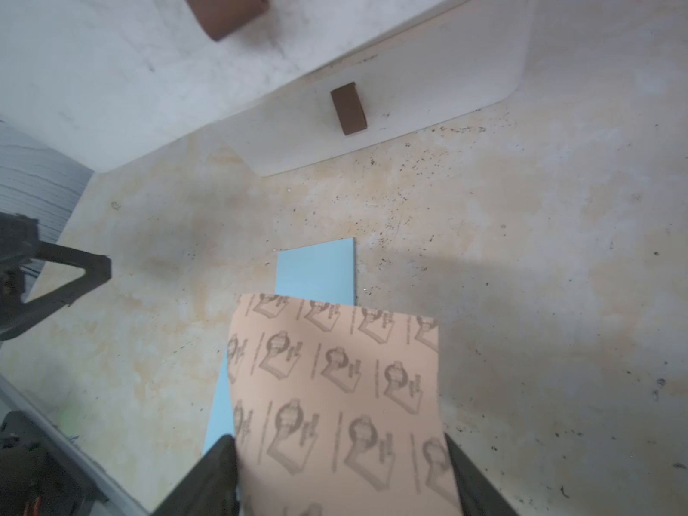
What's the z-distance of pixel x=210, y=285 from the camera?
11.6 inches
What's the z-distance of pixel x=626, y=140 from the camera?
7.8 inches
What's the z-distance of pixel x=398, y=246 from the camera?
9.1 inches
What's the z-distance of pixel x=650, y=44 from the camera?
8.5 inches
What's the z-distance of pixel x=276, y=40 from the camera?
4.4 inches
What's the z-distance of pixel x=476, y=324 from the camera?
7.6 inches
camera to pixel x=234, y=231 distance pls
12.1 inches
